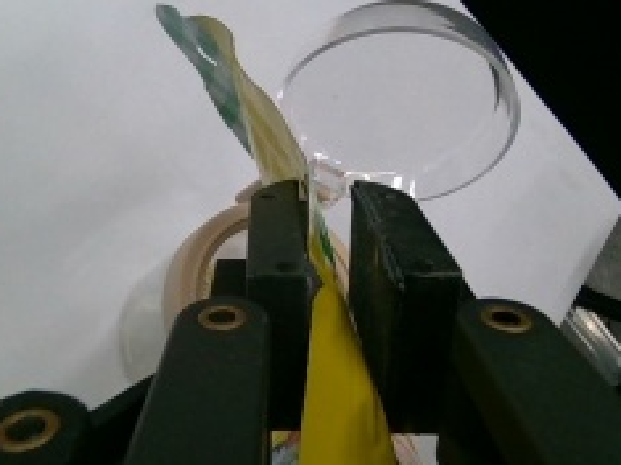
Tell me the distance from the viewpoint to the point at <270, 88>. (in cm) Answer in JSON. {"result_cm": 36}
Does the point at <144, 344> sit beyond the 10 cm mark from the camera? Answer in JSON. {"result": true}
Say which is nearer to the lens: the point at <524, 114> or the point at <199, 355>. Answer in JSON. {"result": "point at <199, 355>"}
